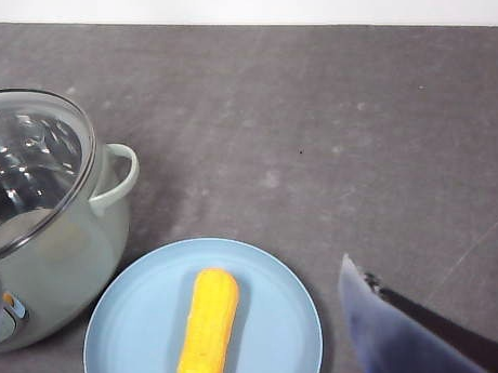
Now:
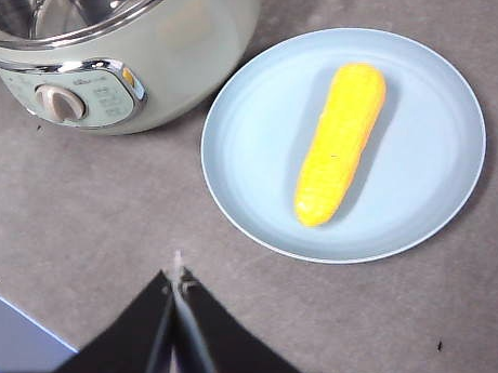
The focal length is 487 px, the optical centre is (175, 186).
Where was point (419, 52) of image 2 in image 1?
[259, 255]
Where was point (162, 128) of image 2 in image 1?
[45, 341]
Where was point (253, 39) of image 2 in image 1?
[127, 248]
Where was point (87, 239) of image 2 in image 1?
out of view
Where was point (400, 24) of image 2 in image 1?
[242, 231]
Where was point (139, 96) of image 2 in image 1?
[20, 315]
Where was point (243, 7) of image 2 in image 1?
[113, 227]
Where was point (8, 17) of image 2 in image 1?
out of view
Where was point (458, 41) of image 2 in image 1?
[288, 243]
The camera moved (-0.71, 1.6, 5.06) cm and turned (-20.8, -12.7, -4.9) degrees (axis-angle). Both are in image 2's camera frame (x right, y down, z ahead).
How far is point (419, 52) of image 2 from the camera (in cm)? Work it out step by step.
Match in image 1: (259, 255)
Lens distortion: small
Without the rotation = (259, 255) rotated by (20.8, 12.7, 4.9) degrees = (381, 87)
Shift in x = 381 − 419 = -38 px
Pixels from centre = 381 − 175 = 206 px
Depth = (focal length × move right − pixels from centre × move ahead) ÷ shift = (487 × (-0.71) − 206 × 5.06) ÷ (-38) = (-345.77 − 1042.36) ÷ (-38) = -1388.13 ÷ (-38) = 36.5 cm
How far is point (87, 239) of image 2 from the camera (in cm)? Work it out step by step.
Match in image 1: out of view, so can't triangulate
Depth by eye ≈ 41.8 cm
